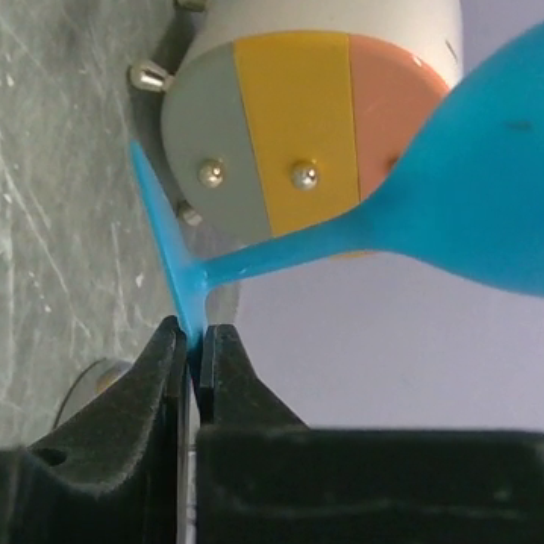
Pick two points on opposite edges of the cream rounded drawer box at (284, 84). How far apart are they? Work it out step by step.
Physical span ≈ 25.1 cm
Opposite edges: (162, 132), (459, 18)
Apparent span = √((459 - 162)² + (132 - 18)²) = 318 px
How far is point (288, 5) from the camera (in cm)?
47.0
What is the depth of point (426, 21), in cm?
47.2
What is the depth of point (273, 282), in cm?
84.8
